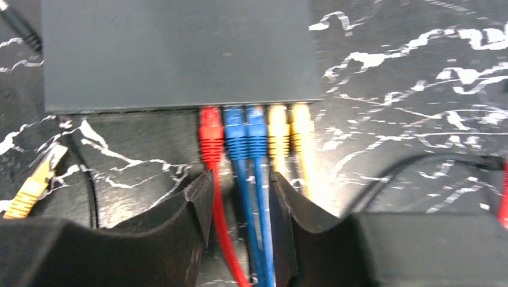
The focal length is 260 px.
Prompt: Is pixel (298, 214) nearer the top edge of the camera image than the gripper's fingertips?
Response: Nope.

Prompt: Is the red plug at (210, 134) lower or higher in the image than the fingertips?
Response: Higher.

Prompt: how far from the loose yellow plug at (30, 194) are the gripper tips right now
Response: 11.1cm.

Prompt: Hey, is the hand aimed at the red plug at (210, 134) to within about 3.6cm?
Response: Yep.

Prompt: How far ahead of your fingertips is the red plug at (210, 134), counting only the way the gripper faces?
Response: 2.5cm.

